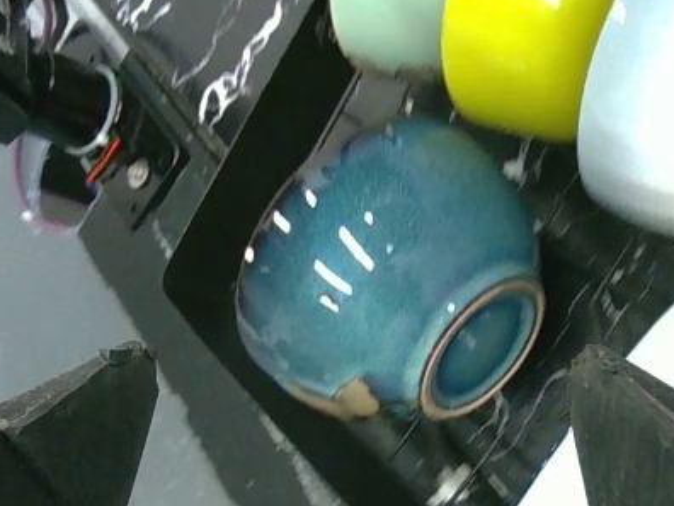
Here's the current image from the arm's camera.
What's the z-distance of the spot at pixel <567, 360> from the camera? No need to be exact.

31 cm.

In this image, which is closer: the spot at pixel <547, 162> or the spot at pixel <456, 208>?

The spot at pixel <456, 208>.

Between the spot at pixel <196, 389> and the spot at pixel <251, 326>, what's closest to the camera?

The spot at pixel <251, 326>.

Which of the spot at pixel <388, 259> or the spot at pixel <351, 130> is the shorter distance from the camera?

The spot at pixel <388, 259>.

